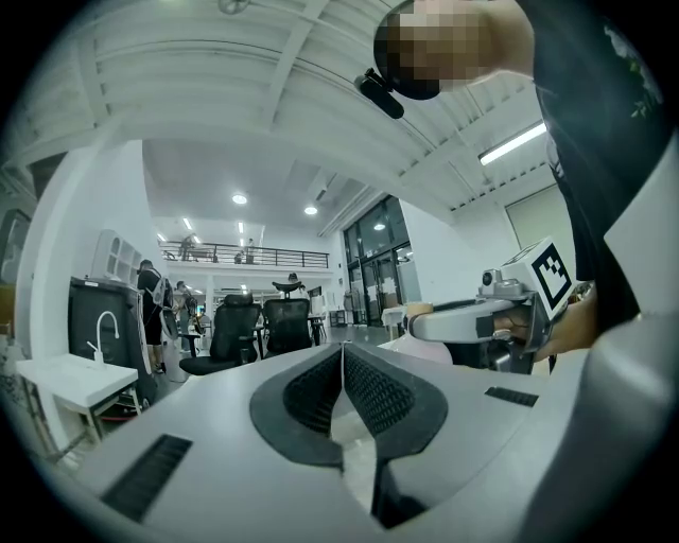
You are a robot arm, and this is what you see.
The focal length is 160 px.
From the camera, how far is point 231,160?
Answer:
Its depth is about 3.82 meters.
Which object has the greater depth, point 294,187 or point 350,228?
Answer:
Looks like point 350,228.
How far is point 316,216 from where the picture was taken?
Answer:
Depth: 7.21 meters.
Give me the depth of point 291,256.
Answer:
Close to 7.09 meters.
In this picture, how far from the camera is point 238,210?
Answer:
Roughly 5.89 meters from the viewpoint.
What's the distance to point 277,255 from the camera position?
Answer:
It's 6.81 meters away.
